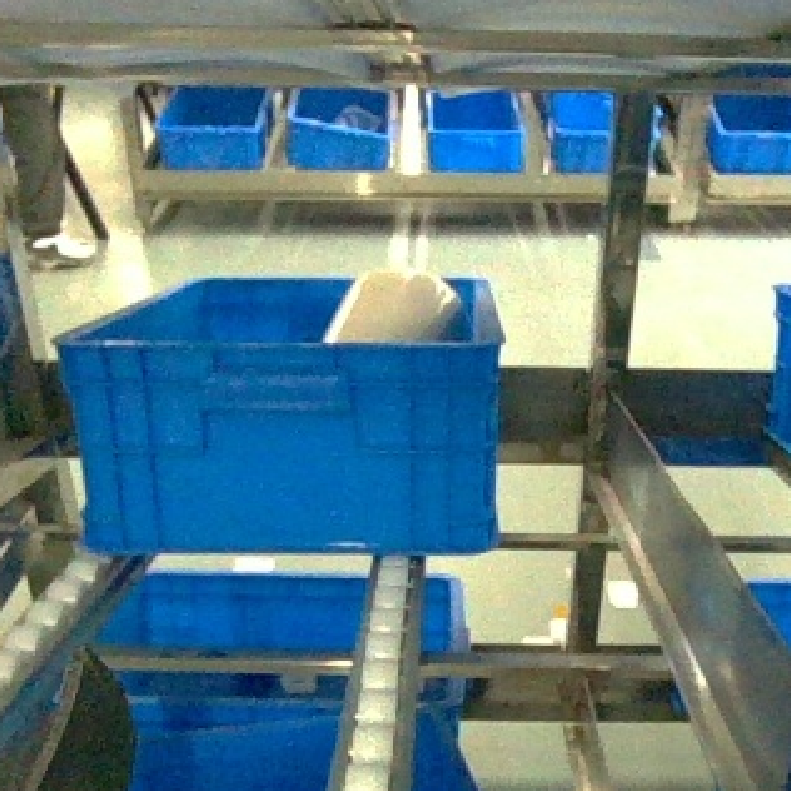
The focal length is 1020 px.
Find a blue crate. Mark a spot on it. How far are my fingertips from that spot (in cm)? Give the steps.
Where the fingertips would meet: at (559, 720), depth ≈ 10.0 cm
Blue crate: at (234, 431), depth ≈ 73.0 cm
Ahead = object depth - fingertip depth = 73.0 - 10.0 = 63.0 cm
Right of the fingertips ≈ -17.8 cm
Down from the fingertips ≈ -6.5 cm
Straight-line distance = √(ahead² + right² + down²) = √(63.0² + (-17.8)² + (-6.5)²) = 65.8 cm
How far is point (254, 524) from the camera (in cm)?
75.7
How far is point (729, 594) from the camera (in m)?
0.620
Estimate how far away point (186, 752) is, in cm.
93.9
